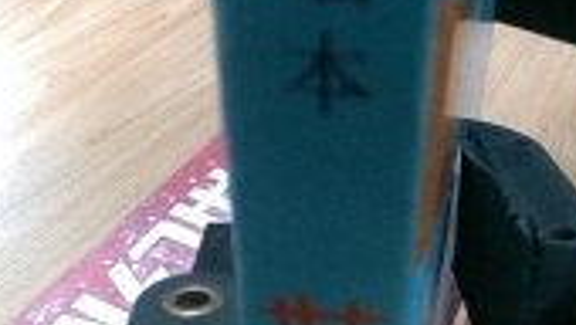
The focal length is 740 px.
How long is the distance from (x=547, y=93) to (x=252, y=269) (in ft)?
1.467

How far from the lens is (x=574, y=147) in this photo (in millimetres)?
417

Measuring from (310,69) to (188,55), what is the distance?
0.432 m

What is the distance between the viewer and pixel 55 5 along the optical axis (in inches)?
19.90

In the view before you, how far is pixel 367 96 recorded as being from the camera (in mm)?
42

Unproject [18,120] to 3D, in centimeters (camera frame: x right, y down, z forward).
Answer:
(-14.5, -2.3, 39.9)

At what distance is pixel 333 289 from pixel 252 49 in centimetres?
1.8

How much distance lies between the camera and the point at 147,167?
0.376 meters

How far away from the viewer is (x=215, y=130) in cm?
40.3

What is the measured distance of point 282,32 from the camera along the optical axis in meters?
0.041

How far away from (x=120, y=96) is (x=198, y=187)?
0.484ft

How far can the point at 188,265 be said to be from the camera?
265mm

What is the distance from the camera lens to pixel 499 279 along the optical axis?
0.269 feet

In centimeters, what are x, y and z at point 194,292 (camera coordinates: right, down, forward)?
(-0.9, 1.3, 7.6)

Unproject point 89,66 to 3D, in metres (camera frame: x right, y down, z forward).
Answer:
(-0.119, -0.059, 0.447)

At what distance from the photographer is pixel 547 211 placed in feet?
0.258
